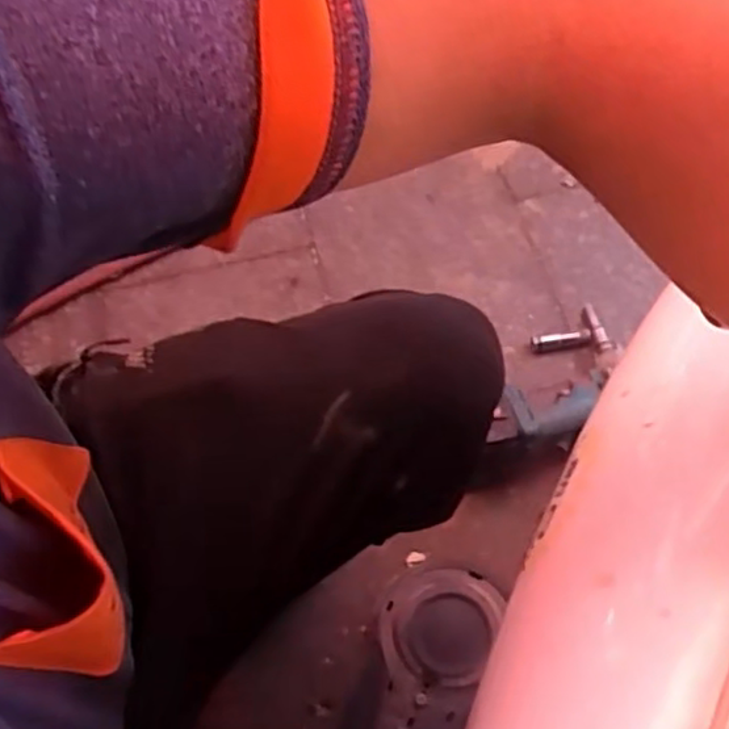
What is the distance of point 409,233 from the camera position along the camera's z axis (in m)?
1.21

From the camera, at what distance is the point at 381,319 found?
566 mm

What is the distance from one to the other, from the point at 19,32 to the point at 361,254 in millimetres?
1017

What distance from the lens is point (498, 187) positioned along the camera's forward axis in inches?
48.85

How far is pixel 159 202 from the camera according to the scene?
0.22 meters

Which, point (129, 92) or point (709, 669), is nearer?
point (129, 92)

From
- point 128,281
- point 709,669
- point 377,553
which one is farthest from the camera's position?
point 128,281

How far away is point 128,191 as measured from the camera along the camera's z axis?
21.3 centimetres

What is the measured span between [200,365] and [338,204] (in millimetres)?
678

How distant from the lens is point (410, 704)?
880 mm

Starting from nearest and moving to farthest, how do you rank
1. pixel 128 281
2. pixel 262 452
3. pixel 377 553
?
pixel 262 452 → pixel 377 553 → pixel 128 281

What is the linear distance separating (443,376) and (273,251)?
2.295 feet

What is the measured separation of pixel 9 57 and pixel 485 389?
397 millimetres

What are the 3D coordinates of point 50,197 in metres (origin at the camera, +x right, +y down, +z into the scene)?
(-0.077, -0.041, 0.208)

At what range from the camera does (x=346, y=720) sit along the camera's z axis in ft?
2.92

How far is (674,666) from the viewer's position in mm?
285

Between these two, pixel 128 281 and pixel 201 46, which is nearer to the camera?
pixel 201 46

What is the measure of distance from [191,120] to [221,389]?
1.209 ft

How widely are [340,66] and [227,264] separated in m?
1.01

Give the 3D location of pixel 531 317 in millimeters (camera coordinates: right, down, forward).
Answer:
(230, -65, 1123)

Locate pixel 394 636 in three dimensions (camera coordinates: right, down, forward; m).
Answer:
(0.034, 0.304, 0.921)

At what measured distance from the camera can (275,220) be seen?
119.9cm

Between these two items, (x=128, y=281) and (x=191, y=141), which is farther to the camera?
(x=128, y=281)
